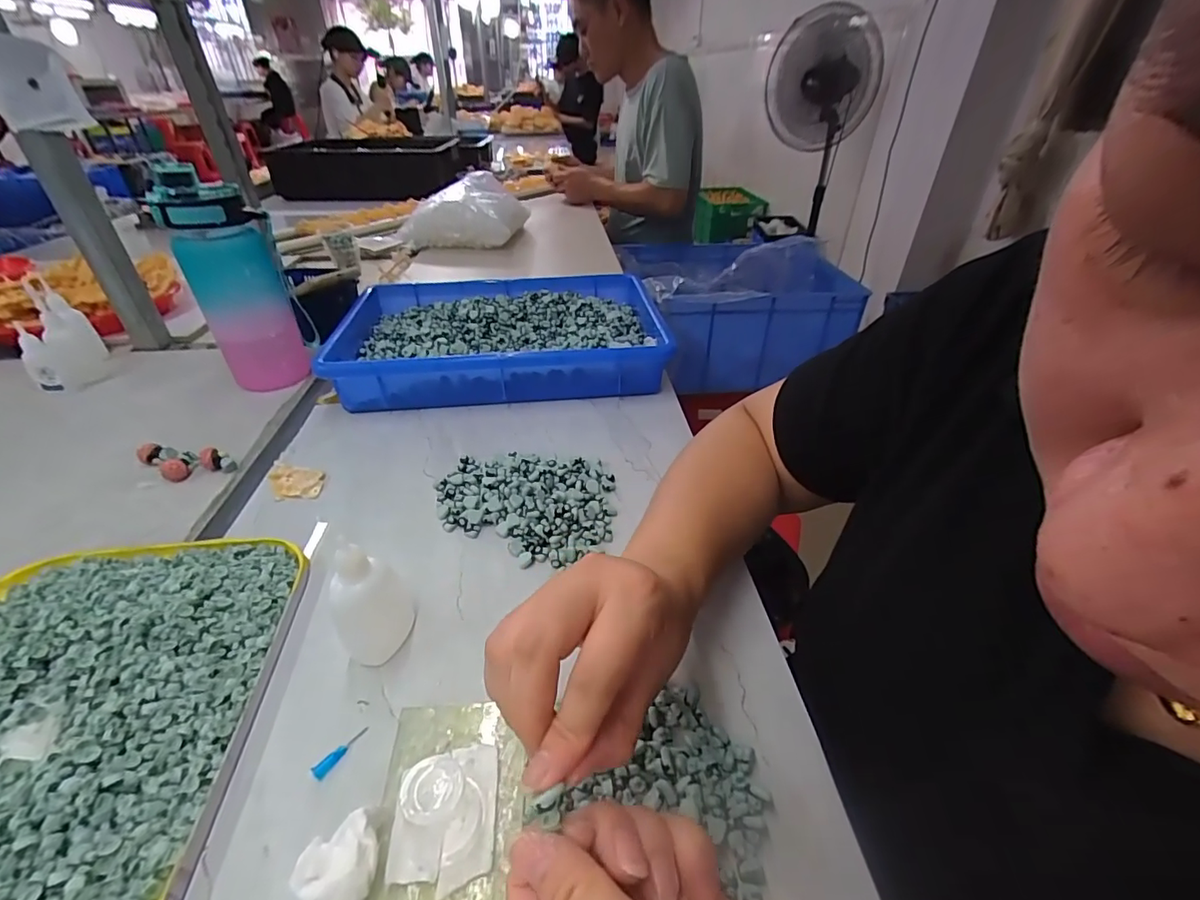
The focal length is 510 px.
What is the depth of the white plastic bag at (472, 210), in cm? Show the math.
Endpoints: (414, 249), (510, 192)
Actual span ≈ 24.9 cm
Span in pixels = √((510 − 414)² + (249 − 192)²) = 112 px
Distance from the camera = focal length × actual span ÷ span in pixels = 510 × 24.9 ÷ 112 = 113.4 cm
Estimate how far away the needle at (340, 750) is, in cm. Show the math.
Endpoints: (312, 777), (368, 729)
Actual span ≈ 3.9 cm
Span in pixels = √((368 − 312)² + (777 − 729)²) = 74 px
Distance from the camera = focal length × actual span ÷ span in pixels = 510 × 3.9 ÷ 74 = 26.9 cm
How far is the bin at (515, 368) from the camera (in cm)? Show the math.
Endpoints: (312, 362), (673, 339)
Actual span ≈ 44.7 cm
Span in pixels = √((673 − 312)² + (362 − 339)²) = 362 px
Distance from the camera = focal length × actual span ÷ span in pixels = 510 × 44.7 ÷ 362 = 63.0 cm
